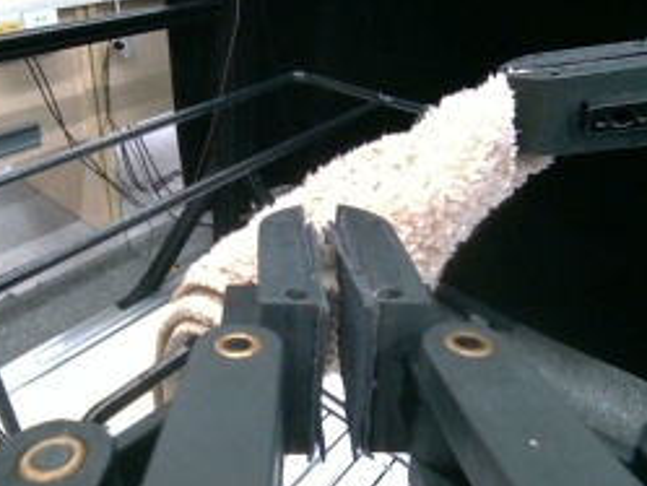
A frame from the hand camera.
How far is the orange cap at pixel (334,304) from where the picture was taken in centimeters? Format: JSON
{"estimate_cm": null}
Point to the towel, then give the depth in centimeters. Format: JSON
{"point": [414, 185], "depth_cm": 15.0}
